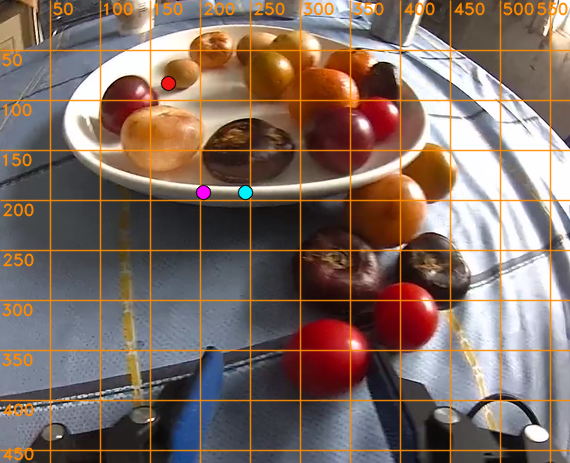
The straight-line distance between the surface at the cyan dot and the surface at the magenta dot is 0.7 inches.
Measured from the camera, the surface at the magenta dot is 4.9 inches away.
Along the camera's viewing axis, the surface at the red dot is 8.8 inches out.
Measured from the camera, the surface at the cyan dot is 5.0 inches away.
